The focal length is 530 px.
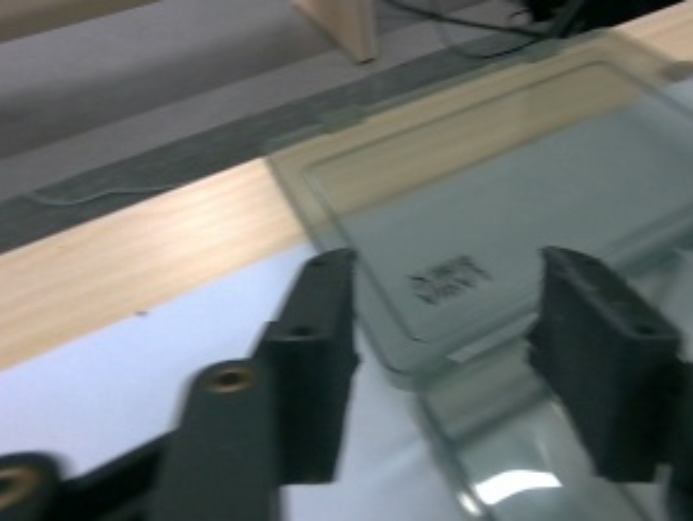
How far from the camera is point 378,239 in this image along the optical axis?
0.777 ft

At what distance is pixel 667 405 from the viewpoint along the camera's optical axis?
0.069 meters

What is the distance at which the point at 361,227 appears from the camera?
0.797 ft

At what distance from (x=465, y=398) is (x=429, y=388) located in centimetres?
3.3

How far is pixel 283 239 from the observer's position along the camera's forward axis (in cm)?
27.5

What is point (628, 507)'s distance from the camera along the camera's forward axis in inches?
5.87

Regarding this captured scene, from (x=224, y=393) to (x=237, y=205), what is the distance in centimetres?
23.7

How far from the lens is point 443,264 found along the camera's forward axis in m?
0.221

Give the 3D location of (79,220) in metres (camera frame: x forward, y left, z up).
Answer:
(1.319, 0.628, 0.096)

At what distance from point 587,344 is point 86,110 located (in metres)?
1.851

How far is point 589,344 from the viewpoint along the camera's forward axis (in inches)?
3.08

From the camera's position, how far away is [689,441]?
0.059m

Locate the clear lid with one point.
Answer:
(524, 181)

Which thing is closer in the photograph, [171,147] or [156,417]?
[156,417]

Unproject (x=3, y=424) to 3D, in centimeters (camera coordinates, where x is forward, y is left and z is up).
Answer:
(20.4, 12.2, -5.9)

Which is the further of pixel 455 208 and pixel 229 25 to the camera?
pixel 229 25

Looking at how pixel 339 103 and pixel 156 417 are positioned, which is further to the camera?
pixel 339 103

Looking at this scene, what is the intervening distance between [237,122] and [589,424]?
154.2 cm
